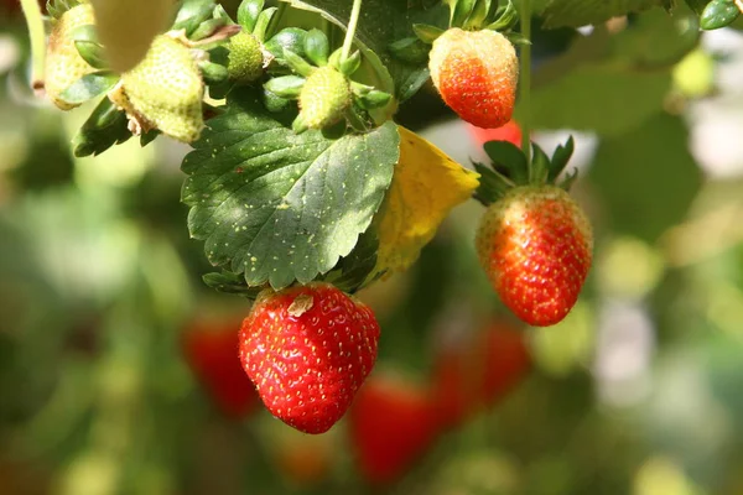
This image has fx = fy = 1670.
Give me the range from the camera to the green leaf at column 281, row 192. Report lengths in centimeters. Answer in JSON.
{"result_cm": 41.7}
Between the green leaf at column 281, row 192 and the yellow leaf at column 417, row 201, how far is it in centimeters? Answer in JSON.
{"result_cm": 4.5}
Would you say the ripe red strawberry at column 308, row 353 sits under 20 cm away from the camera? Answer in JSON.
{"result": false}
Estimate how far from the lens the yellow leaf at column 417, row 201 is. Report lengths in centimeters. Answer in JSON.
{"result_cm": 44.6}
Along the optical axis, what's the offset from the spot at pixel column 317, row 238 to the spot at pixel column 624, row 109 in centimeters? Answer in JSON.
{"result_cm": 21.9}
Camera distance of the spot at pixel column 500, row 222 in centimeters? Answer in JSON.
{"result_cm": 45.4}
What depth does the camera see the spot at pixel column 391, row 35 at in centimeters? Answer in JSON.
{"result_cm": 43.5}
